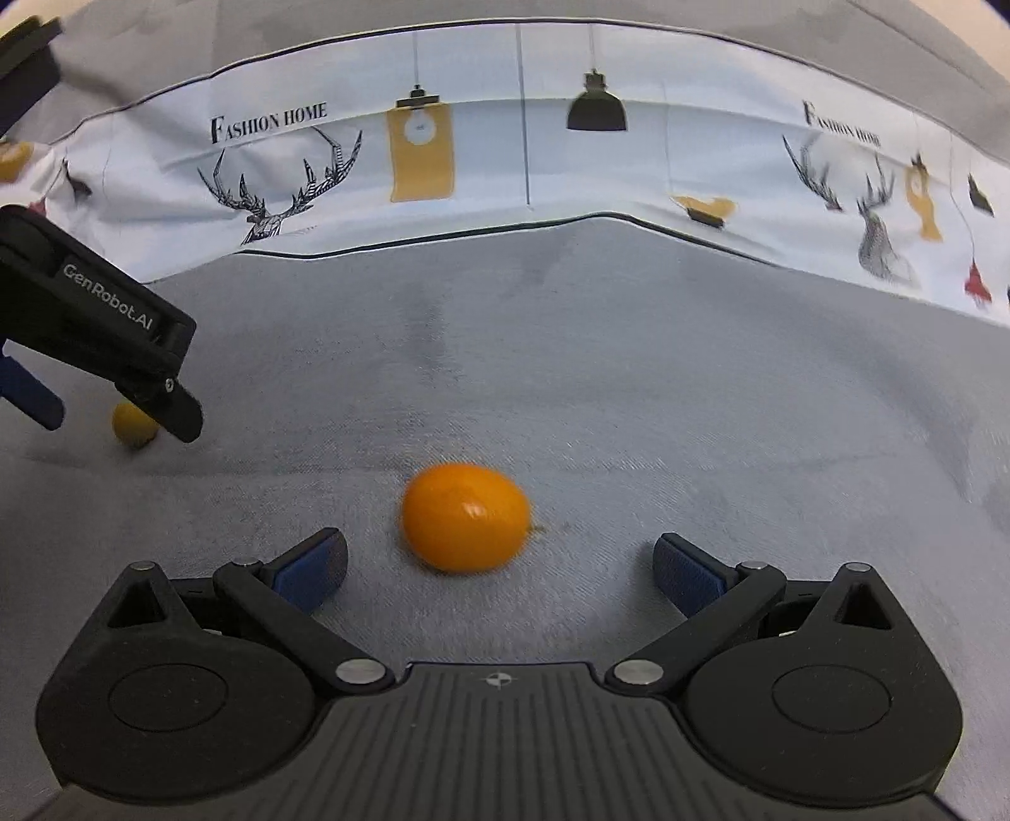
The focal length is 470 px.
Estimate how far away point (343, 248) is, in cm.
31.3
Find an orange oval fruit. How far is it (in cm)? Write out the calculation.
Pixel: (466, 516)
Endpoints: (398, 518), (531, 518)
Size in the image = 531 - 398 = 133 px
Physical size ≈ 4.1 cm
Distance = focal length * physical size / size in the image = 470 * 4.1 / 133 = 14.5 cm
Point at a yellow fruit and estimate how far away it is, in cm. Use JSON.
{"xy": [132, 423], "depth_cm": 18.1}
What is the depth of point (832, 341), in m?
0.243
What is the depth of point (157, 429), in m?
0.191
